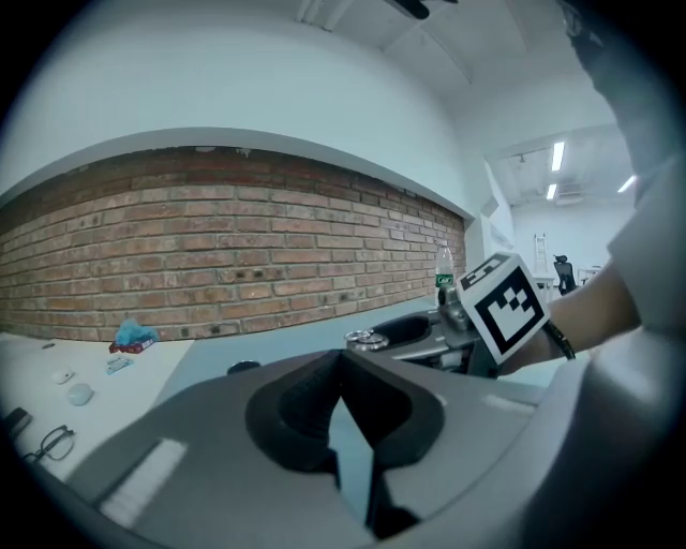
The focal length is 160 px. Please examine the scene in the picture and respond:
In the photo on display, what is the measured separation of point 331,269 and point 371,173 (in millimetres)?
489

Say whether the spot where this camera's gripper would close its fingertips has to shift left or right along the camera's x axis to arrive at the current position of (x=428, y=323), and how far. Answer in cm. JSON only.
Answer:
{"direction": "right", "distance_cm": 9.5}

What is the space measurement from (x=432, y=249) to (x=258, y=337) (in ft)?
3.743

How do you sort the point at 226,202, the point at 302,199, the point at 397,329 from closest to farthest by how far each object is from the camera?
1. the point at 397,329
2. the point at 226,202
3. the point at 302,199

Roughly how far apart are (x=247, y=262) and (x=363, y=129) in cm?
73.6

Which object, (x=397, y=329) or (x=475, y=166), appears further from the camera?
(x=475, y=166)

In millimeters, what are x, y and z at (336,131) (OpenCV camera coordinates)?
(-21, -552, 499)

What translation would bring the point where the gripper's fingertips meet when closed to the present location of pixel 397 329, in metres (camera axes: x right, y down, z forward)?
(0.065, 0.019, 0.088)

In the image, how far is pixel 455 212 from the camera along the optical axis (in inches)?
49.87

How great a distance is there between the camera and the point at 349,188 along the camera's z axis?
0.693 meters

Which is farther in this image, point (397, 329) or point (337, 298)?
point (337, 298)

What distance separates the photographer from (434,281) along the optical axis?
1059 mm

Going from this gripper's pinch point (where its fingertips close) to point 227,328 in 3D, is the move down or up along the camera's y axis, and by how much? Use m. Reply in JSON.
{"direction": "down", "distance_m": 0.128}

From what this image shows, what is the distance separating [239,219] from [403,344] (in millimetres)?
583

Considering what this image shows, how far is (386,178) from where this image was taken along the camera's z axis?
2.369 ft

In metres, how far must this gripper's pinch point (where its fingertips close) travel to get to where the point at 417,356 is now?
0.059

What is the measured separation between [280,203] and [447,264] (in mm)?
779

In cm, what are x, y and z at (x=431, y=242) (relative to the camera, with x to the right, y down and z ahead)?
(62.9, -22.3, 103.4)

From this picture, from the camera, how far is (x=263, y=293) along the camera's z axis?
20.61 inches

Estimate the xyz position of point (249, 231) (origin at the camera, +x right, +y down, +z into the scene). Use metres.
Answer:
(-0.314, -0.149, 0.495)

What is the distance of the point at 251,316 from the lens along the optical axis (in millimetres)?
503

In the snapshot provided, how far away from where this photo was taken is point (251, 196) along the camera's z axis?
1.610ft

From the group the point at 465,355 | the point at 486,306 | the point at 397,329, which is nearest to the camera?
the point at 486,306

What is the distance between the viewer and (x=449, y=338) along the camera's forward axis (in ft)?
0.397

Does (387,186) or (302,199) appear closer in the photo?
(302,199)

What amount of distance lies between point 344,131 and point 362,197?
0.306 metres

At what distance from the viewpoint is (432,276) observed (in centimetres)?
104.3
